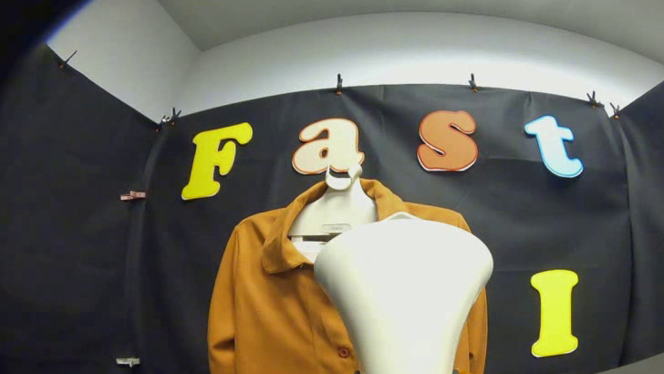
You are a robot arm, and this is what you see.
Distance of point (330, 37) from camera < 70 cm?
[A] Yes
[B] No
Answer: B
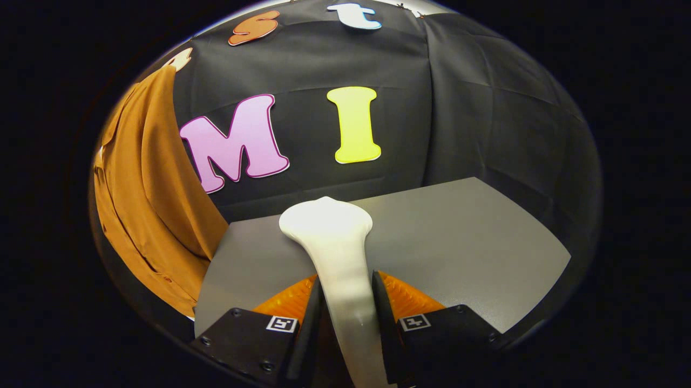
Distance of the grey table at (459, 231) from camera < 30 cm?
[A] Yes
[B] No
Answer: A
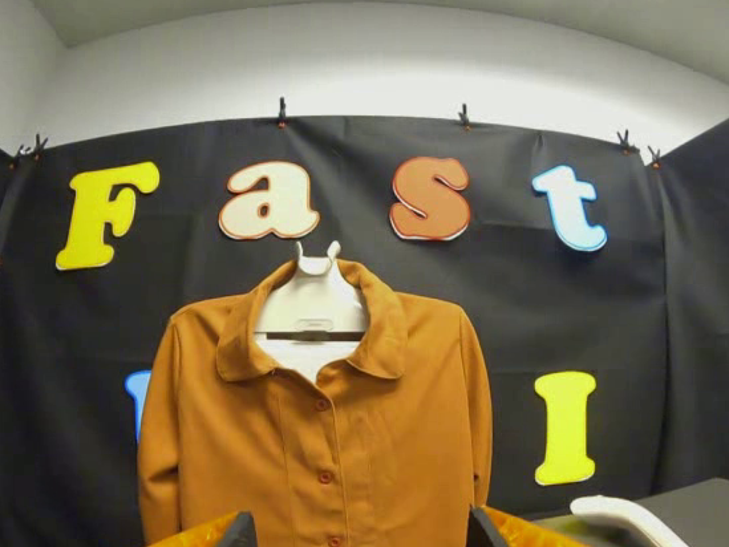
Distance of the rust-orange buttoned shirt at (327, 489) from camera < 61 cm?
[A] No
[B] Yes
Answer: B
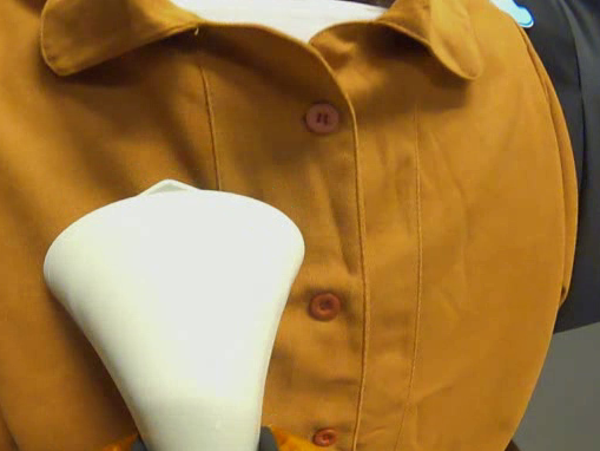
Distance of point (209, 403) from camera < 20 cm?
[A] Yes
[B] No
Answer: A
